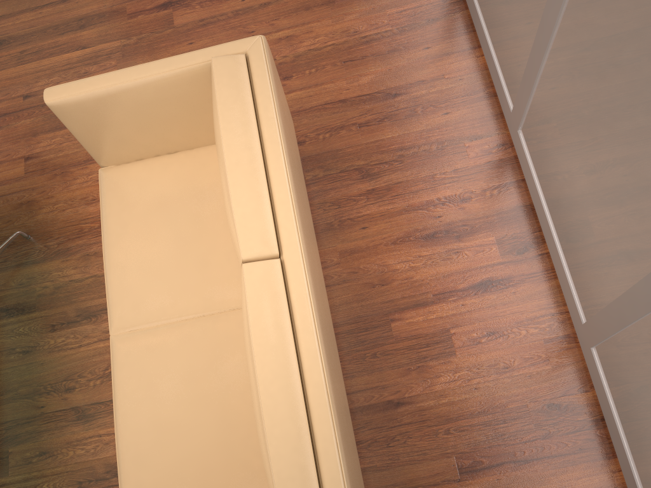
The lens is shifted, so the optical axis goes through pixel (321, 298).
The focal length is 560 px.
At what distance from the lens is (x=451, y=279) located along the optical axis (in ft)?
8.23

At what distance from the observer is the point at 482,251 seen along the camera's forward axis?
2527 millimetres

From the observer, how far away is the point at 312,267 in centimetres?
190

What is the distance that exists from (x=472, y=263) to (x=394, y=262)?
348mm

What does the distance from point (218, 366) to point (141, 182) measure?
878 mm

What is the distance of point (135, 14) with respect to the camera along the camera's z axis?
3191mm

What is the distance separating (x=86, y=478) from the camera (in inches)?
97.3

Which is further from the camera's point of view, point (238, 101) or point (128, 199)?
point (128, 199)

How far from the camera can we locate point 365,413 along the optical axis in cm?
239

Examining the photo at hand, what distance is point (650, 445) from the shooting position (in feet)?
6.26

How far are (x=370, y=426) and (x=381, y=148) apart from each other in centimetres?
133

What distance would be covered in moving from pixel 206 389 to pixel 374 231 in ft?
3.55

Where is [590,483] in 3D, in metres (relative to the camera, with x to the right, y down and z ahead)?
(1.06, 0.73, 2.20)

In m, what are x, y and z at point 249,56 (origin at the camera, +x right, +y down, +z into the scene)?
(-0.26, -0.87, 2.02)

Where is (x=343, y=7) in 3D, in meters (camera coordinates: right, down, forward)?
(0.12, -1.56, 3.01)

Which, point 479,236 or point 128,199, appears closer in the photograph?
point 128,199

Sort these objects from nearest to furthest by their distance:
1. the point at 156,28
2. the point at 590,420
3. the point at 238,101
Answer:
the point at 238,101 < the point at 590,420 < the point at 156,28

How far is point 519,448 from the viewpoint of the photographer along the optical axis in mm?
2271

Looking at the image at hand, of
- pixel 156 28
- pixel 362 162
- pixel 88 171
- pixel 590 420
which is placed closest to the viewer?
pixel 590 420

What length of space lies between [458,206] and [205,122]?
1.19 m

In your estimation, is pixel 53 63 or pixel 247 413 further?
pixel 53 63

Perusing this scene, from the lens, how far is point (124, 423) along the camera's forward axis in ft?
6.83

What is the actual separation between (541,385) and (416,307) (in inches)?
24.0
